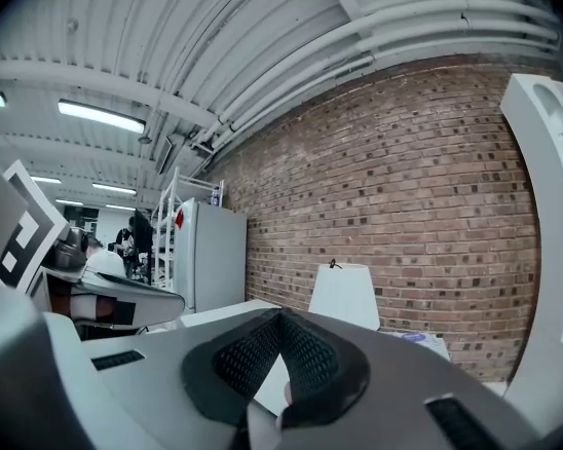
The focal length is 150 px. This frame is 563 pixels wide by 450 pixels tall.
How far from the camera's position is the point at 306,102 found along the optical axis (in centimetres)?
122.2

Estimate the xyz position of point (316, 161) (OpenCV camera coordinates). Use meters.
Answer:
(0.262, -0.471, 1.096)

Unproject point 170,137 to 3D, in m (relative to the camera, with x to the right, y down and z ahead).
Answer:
(-1.744, -1.399, 1.958)

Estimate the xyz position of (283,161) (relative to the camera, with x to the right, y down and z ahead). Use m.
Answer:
(0.014, -0.559, 1.320)

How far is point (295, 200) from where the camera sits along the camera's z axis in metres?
1.19

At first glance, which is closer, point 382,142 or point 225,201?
point 382,142

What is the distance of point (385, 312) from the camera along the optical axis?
0.69 metres

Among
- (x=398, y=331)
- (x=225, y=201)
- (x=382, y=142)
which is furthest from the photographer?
(x=225, y=201)

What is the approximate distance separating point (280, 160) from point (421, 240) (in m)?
1.20

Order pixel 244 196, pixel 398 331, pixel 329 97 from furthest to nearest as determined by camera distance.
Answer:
pixel 244 196 → pixel 329 97 → pixel 398 331

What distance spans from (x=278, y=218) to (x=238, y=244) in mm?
438

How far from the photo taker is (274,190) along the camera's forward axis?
1.34 m

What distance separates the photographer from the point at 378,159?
81.4 centimetres

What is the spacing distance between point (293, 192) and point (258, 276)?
800 millimetres

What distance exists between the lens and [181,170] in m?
2.49

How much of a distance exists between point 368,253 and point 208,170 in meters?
2.65

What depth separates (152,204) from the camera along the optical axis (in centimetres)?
396.2

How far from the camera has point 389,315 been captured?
67.0 cm

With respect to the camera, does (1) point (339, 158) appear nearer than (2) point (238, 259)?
Yes

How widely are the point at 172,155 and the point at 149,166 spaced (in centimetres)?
118.0

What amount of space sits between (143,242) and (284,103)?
9.455 ft

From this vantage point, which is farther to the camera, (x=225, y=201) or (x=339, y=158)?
(x=225, y=201)

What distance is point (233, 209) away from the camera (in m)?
1.74
